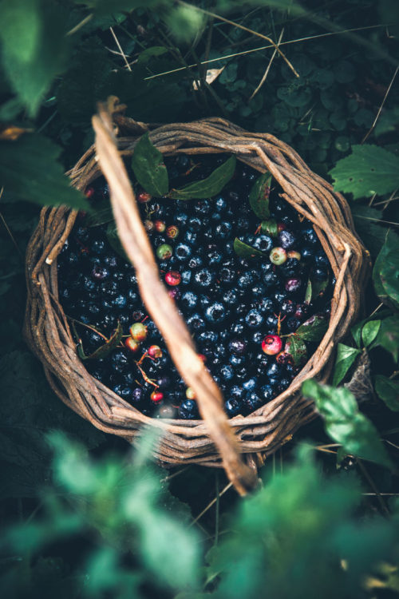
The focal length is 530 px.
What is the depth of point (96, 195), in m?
0.388
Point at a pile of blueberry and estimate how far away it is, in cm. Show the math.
Pixel: (202, 294)
Edge pixels: (70, 320), (329, 265)
Apparent size = √((329 - 70)² + (320 - 265)²) = 265 px
Physical size ≈ 19.6 cm
Distance from the camera = focal length · physical size / apparent size = 530 · 19.6 / 265 = 39.2 cm
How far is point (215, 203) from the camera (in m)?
0.388
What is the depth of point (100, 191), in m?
0.386
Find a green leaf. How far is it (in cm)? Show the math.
Pixel: (347, 422)
Edge pixels: (309, 380), (388, 466)
Apparent size = √((388 - 309)² + (466 - 380)²) = 117 px
Physical size ≈ 6.7 cm
Distance from the camera = focal length · physical size / apparent size = 530 · 6.7 / 117 = 30.4 cm
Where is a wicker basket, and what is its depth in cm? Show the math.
Pixel: (111, 405)
Edge pixels: (162, 459), (226, 120)
Apparent size = √((226 - 162)² + (459 - 120)²) = 345 px
Physical size ≈ 23.7 cm
Distance from the camera = focal length · physical size / apparent size = 530 · 23.7 / 345 = 36.4 cm
